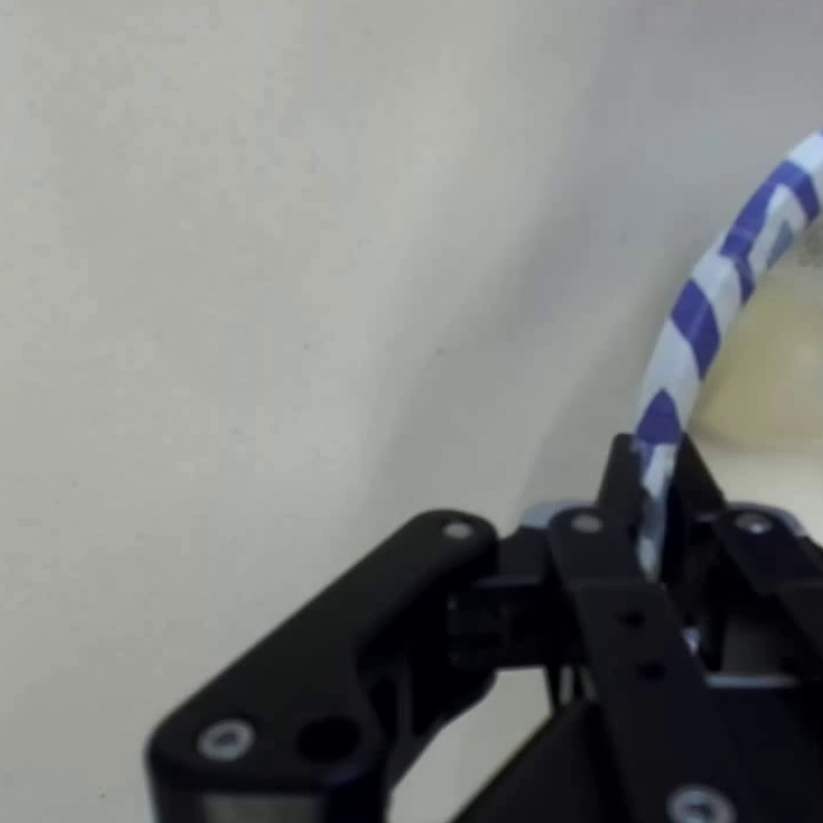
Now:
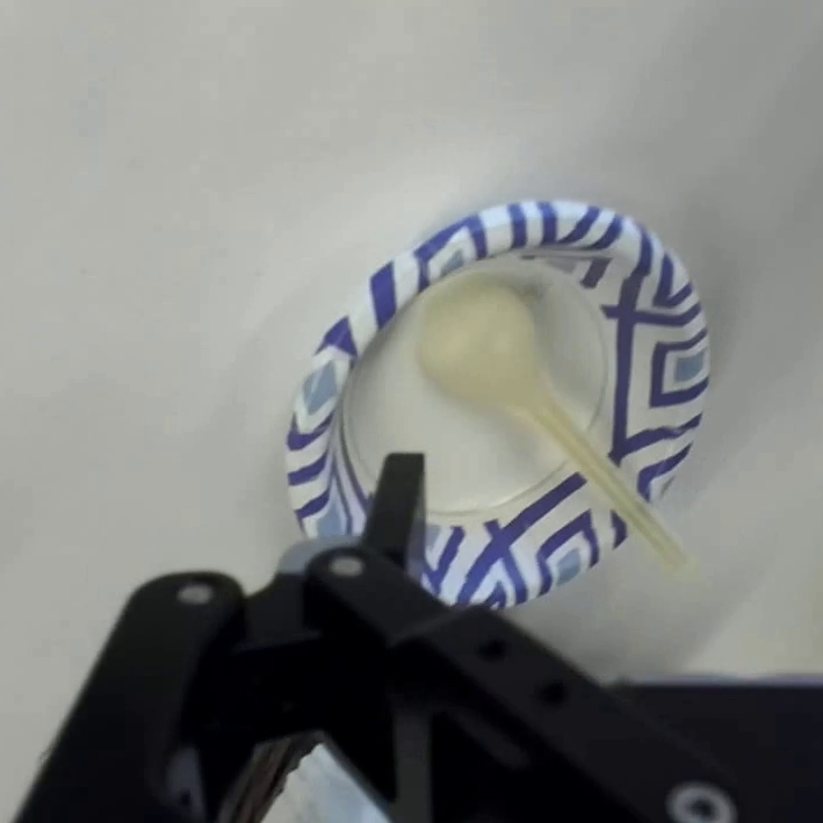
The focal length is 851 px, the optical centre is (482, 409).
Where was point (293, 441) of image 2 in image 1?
hidden
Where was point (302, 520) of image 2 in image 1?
hidden
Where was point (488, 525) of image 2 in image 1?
hidden
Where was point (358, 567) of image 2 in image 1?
on the gripper
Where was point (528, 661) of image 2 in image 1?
on the gripper
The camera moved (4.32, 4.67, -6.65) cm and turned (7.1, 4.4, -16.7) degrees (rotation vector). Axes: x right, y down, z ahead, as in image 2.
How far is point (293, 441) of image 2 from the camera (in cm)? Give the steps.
In image 1: hidden, so can't triangulate
Estimated depth ≈ 24.0 cm
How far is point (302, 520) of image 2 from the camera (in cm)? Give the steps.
In image 1: hidden, so can't triangulate
Estimated depth ≈ 25.5 cm
